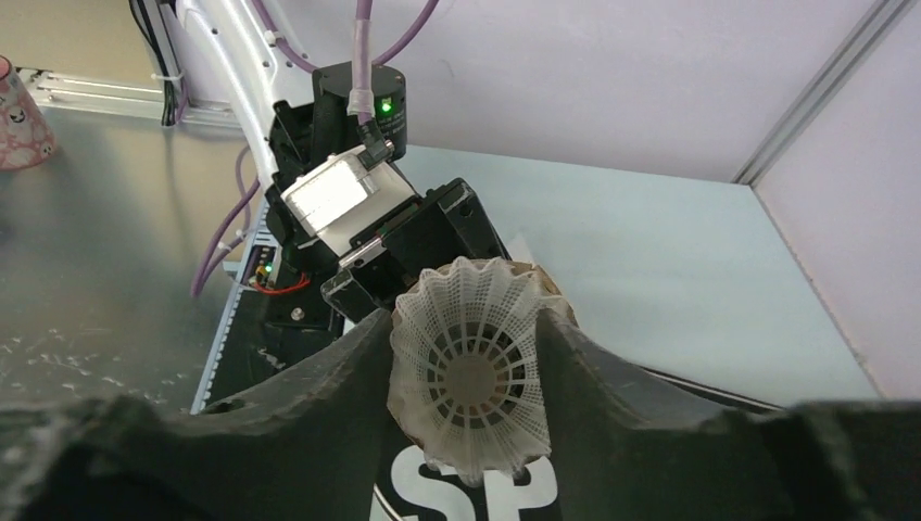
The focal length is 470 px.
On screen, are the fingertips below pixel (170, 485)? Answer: No
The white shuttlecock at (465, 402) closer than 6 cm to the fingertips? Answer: Yes
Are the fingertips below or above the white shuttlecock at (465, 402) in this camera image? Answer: Above
